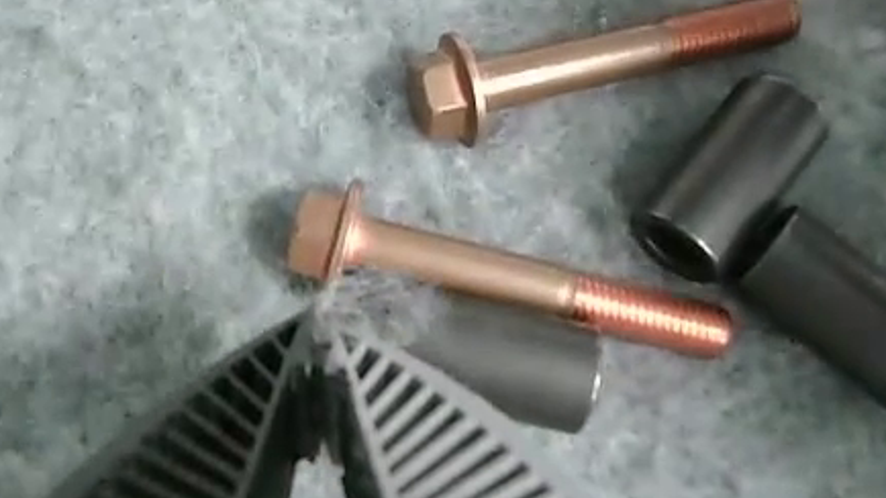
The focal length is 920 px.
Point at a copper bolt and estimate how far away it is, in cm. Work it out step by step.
Pixel: (333, 239)
Endpoints: (296, 222), (722, 308)
Apparent size = sqrt((722 - 296)^2 + (308 - 222)^2) = 435 px
Actual size ≈ 7.0 cm
Depth = focal length * actual size / apparent size = 920 * 7.0 / 435 = 14.8 cm
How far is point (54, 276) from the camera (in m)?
0.156
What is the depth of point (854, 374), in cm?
14.5
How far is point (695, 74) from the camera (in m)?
0.169
